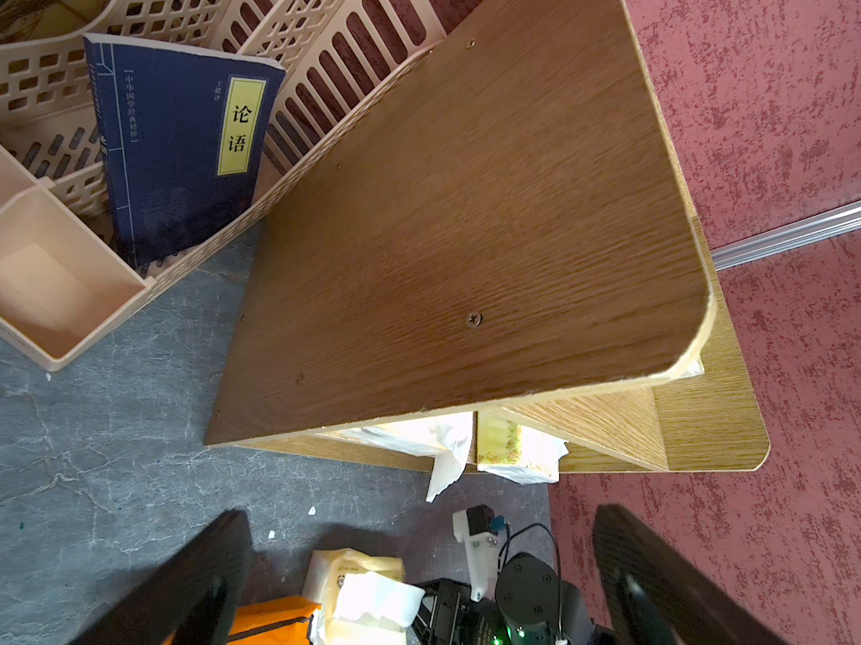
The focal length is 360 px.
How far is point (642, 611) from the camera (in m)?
0.080
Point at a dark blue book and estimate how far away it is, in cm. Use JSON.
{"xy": [178, 145], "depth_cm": 29.3}
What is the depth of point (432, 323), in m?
0.182
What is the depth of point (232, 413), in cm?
32.5
